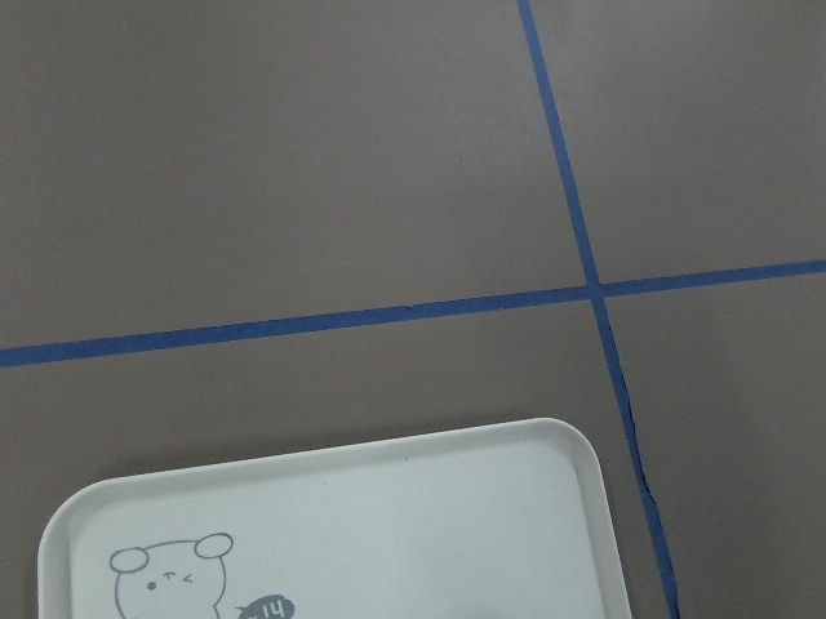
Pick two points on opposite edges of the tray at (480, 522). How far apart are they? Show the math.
Real size ≈ 30.9 cm
Edge pixels: (52, 519), (609, 519)
Size in pixels = 609 - 52 = 557 px
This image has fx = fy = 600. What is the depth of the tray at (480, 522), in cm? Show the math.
Depth = focal length * real size / size in pixels = 600 * 30.9 / 557 = 33.3 cm
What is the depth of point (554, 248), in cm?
41.7
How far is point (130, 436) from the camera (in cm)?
32.4
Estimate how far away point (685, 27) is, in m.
0.503
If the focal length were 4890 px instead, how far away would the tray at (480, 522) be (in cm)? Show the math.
Depth = focal length * real size / size in pixels = 4890 * 30.9 / 557 = 271.3 cm
